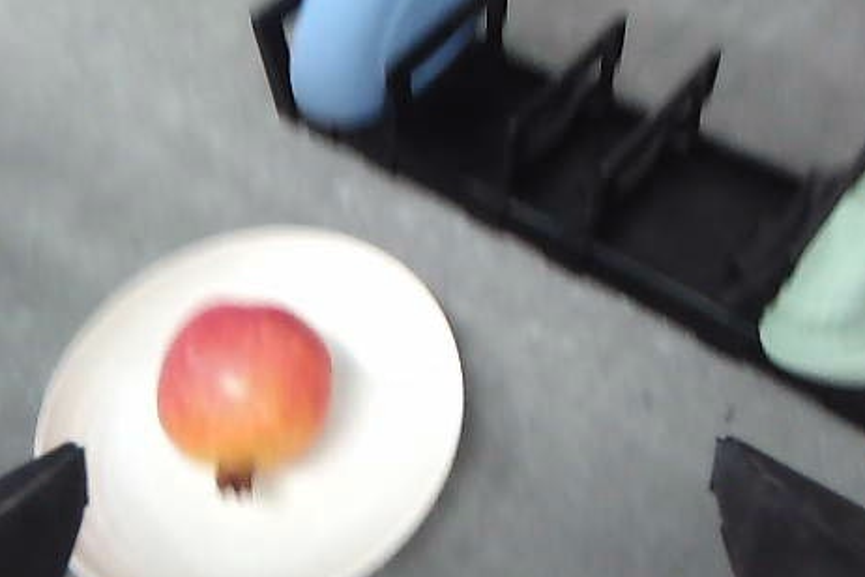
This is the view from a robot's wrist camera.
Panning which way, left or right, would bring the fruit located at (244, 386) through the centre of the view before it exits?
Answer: Left
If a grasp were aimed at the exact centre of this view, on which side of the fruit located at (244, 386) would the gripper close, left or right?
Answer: Right
